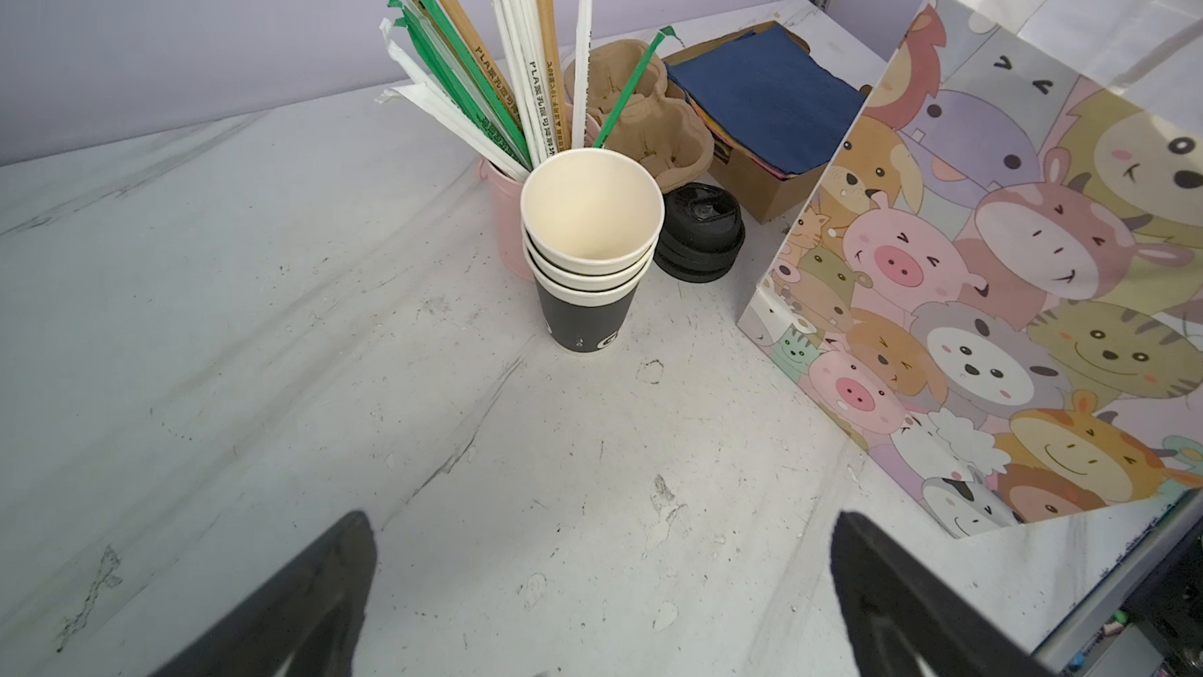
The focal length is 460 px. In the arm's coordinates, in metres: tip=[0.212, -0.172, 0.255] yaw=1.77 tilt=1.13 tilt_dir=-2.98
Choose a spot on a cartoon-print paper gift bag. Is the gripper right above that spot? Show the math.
Cartoon-print paper gift bag: at (1010, 301)
Where the gripper would land: (580, 615)
Error right in the picture ≈ 0.198 m
Error up in the picture ≈ 0.107 m
Picture right, in the arm's axes = (cos(yaw), sin(yaw)) = (cos(1.77), sin(1.77)) = (-0.198, 0.980)
Picture up, in the arm's axes = (-sin(yaw), cos(yaw)) = (-0.980, -0.198)
Move = error right × picture right + error up × picture up = 0.198 × (-0.198, 0.980) + 0.107 × (-0.980, -0.198) = (-0.144, 0.173) m
New position = tip + move = (0.212, -0.172) + (-0.144, 0.173) = (0.068, 0.001) m
Distance to move = √((-0.144)² + 0.173²) = 0.225 m
Lined up (within 0.02 m)? 0.225 ≥ 0.02, so no
